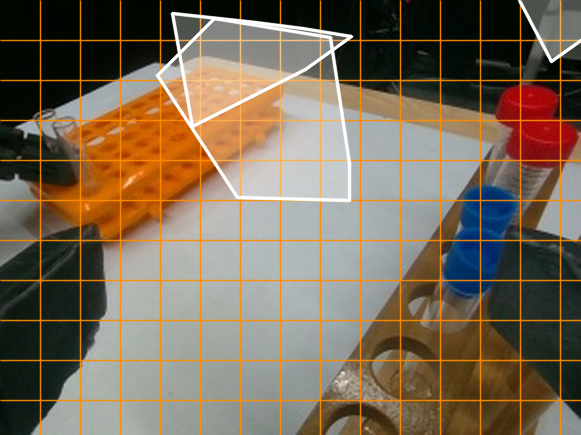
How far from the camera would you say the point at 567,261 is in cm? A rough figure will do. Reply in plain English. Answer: About 7 centimeters from the camera.
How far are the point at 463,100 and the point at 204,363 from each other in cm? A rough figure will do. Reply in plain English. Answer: Around 182 centimeters, point to point.
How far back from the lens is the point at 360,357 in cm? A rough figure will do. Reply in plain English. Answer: Roughly 14 centimeters.
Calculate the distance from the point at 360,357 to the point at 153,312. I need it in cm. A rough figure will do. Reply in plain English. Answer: Close to 17 centimeters.
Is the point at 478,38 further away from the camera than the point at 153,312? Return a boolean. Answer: True
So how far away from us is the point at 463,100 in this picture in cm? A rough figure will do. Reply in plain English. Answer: 176 centimeters, roughly.
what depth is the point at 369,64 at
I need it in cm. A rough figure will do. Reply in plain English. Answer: I'd estimate 168 centimeters.
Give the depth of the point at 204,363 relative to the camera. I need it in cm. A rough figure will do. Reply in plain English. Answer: Depth: 23 centimeters.
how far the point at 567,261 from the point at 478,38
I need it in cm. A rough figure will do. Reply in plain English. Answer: About 168 centimeters apart.
